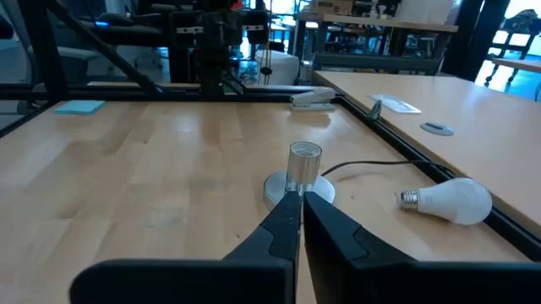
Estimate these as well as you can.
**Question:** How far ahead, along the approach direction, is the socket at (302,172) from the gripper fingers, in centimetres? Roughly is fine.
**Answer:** 22 centimetres

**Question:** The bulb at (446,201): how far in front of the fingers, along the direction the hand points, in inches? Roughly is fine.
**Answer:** 8 inches

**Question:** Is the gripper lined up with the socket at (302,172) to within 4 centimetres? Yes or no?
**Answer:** No

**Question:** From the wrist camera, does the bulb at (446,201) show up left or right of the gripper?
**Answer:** Right

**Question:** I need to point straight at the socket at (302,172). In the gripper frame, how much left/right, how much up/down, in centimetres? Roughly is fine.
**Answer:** Right: 2 centimetres, down: 9 centimetres

